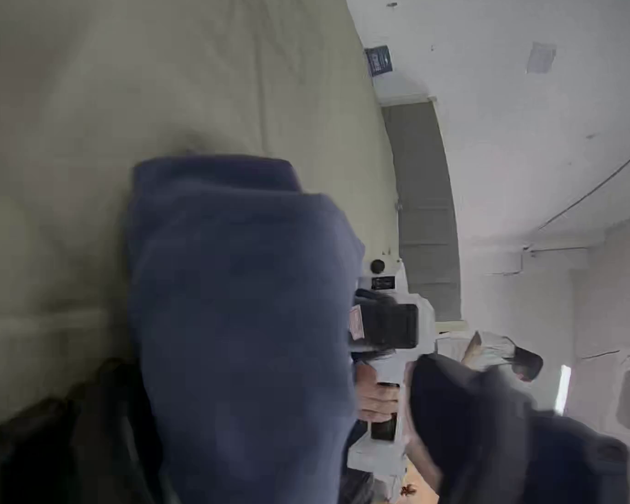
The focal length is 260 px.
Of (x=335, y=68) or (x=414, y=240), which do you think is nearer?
(x=335, y=68)

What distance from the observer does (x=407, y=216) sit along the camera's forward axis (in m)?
1.093

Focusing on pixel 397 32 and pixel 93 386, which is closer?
pixel 93 386

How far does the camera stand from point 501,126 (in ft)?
4.446

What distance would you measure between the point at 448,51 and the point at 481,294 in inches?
195.40

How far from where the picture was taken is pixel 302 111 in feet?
0.616

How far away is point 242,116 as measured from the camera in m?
0.113

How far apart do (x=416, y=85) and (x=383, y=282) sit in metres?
1.388

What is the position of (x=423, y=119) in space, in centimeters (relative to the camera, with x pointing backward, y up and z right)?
(-116.8, 68.0, 57.0)

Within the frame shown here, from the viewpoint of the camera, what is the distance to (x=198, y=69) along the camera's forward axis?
8.1 centimetres

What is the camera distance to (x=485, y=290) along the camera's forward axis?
4592 mm

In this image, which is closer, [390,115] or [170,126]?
[170,126]

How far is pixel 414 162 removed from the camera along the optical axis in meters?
1.133

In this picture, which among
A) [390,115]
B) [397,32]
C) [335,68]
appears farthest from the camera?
[390,115]

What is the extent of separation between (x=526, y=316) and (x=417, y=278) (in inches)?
205.97

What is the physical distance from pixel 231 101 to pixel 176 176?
55mm

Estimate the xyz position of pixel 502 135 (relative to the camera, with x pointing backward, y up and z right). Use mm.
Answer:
(-1445, 819, 1368)

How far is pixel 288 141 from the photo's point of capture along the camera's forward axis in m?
0.164

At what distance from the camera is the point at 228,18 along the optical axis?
0.091m

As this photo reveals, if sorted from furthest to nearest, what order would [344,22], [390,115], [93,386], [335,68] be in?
[390,115], [344,22], [335,68], [93,386]

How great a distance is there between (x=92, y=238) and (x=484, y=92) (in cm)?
171.3

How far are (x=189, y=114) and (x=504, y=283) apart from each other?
600.9 cm

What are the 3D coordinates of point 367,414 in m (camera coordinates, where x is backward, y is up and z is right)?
(-0.241, -0.174, 0.057)
